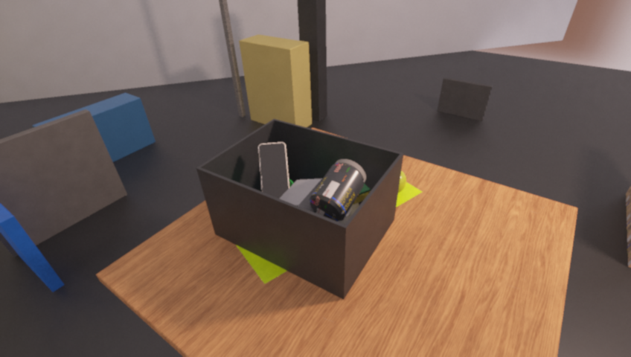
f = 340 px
(1) How far away does the jar seen at <338, 190> sit from the point where this was shot? Tell me briefly.
Solution: The camera is 27.6 inches from the jar seen at <338, 190>.
(2) Which of the surface at <341, 173> and the surface at <242, 171> is the camera farther from? Tell me briefly.
Solution: the surface at <242, 171>
(3) What's the depth of the surface at <154, 185> in this frame? Tell me briefly.
Solution: 91.8 inches, roughly.
